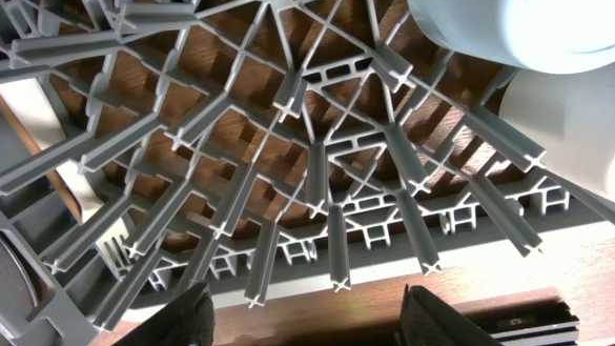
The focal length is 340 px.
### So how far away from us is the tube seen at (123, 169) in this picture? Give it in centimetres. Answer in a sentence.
I can't find the tube in this picture.

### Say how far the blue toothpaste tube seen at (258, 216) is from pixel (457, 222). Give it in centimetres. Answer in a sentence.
I don't see a blue toothpaste tube.

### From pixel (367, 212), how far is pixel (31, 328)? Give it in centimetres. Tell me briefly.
Estimated: 24.6 centimeters.

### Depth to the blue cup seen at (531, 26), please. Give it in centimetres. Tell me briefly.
10.1 centimeters, roughly.

